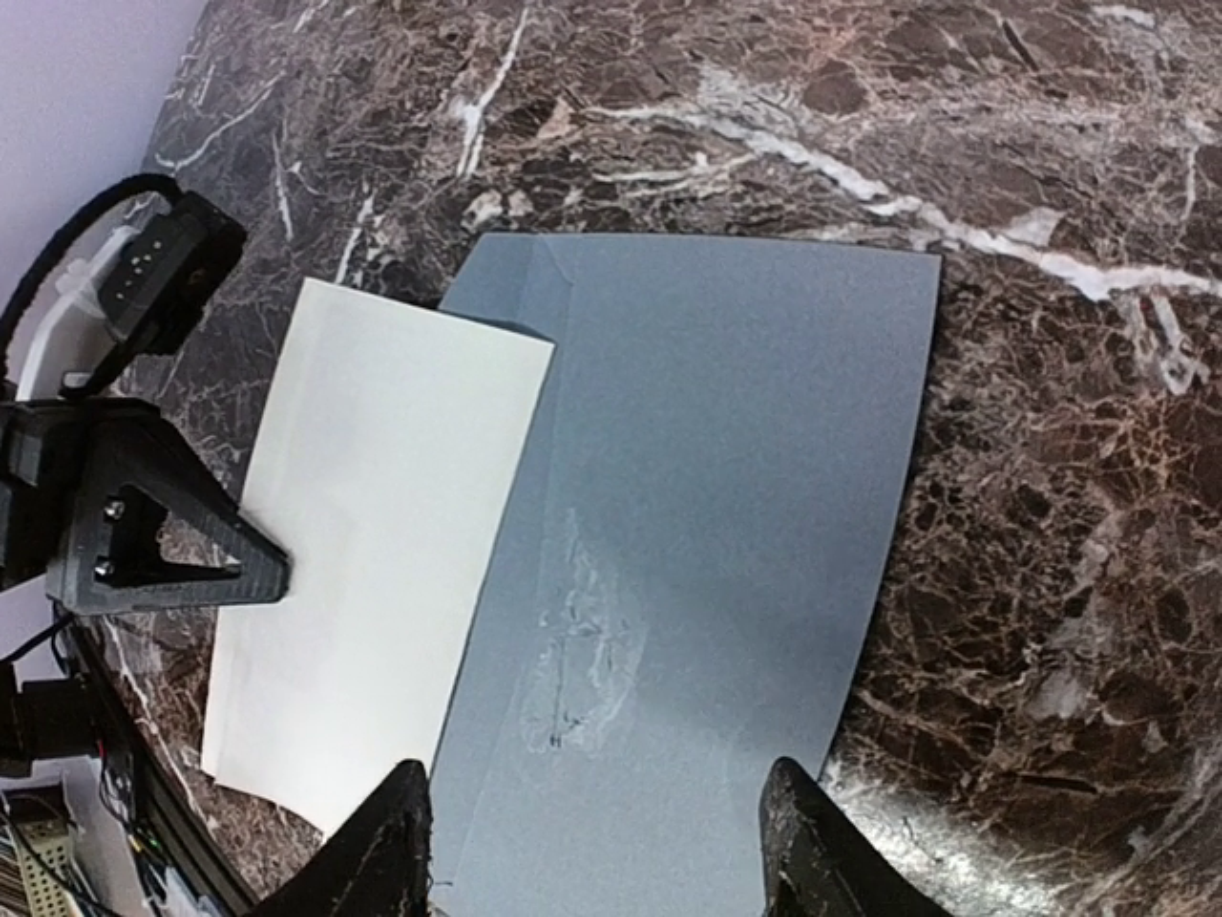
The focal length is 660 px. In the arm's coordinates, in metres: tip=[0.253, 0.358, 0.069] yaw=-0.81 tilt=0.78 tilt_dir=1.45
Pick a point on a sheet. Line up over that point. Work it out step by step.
Sheet: pixel (401, 405)
Where the gripper would land: (724, 714)
Error right in the image ≈ -0.094 m
Error up in the image ≈ 0.080 m
Image right, in the arm's axes = (cos(yaw), sin(yaw)) = (cos(-0.81), sin(-0.81)) = (0.689, -0.724)
Image up, in the arm's axes = (-sin(yaw), cos(yaw)) = (0.724, 0.689)
Move = error right × image right + error up × image up = -0.094 × (0.689, -0.724) + 0.080 × (0.724, 0.689) = (-0.007, 0.123) m
New position = tip + move = (0.253, 0.358) + (-0.007, 0.123) = (0.246, 0.481) m
Length of the move = √((-0.007)² + 0.123²) = 0.123 m
Lined up to begin with (within 0.02 m)? 0.123 ≥ 0.02, so no
